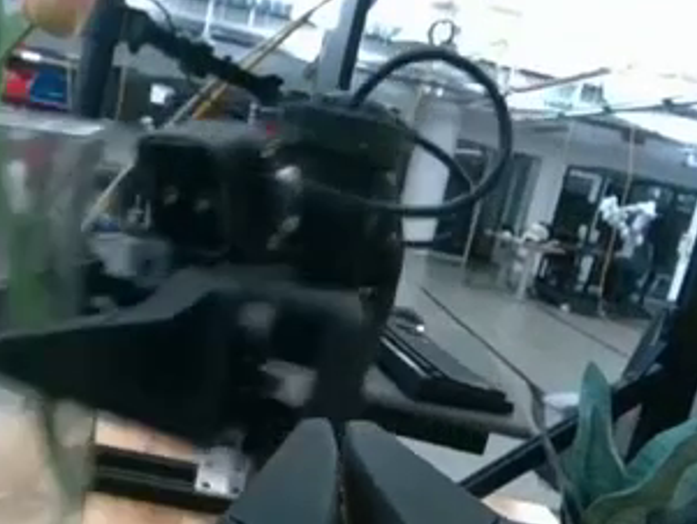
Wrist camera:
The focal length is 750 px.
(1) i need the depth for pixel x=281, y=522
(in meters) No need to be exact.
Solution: 0.07 m.
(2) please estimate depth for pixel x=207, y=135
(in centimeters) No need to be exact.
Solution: 29 cm.
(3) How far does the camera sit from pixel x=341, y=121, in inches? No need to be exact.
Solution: 13 in.
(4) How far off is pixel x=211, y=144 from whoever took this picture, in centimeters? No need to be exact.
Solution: 28 cm.
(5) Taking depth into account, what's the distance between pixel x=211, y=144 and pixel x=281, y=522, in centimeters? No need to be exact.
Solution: 23 cm.
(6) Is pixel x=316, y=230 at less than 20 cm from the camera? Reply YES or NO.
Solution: NO.
